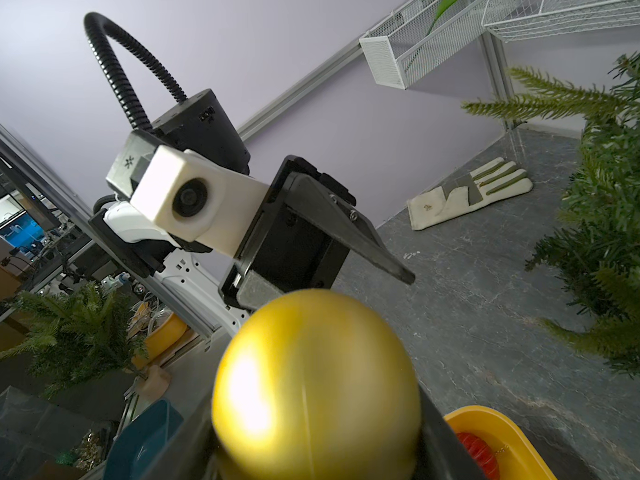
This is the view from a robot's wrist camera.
lens-to-surface at 557,52 distance - 0.628 m
the surface at 54,125 to the surface at 436,55 straight line - 0.800 m
the surface at 557,52 → the surface at 623,198 length - 0.615 m
distance the surface at 86,332 to the surface at 261,238 - 0.758 m
closer to camera (the surface at 261,238 vs the surface at 489,370) - the surface at 261,238
closer one (the surface at 623,198, the surface at 54,125) - the surface at 623,198
